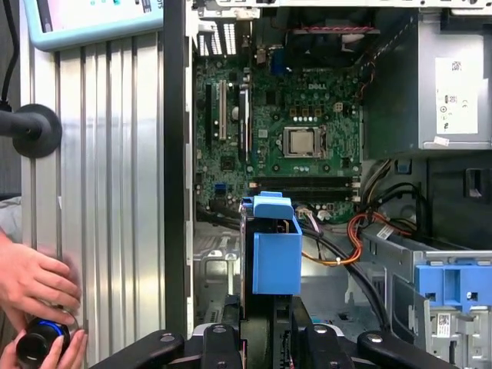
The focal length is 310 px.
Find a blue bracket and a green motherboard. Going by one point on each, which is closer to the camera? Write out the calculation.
Blue bracket: at (277, 251), depth ≈ 12.2 cm
Green motherboard: at (301, 136), depth ≈ 44.5 cm
Depths: 12.2 < 44.5
Answer: blue bracket
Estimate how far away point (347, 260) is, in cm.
36.7
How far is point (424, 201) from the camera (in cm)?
45.5
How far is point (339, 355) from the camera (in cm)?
8.9
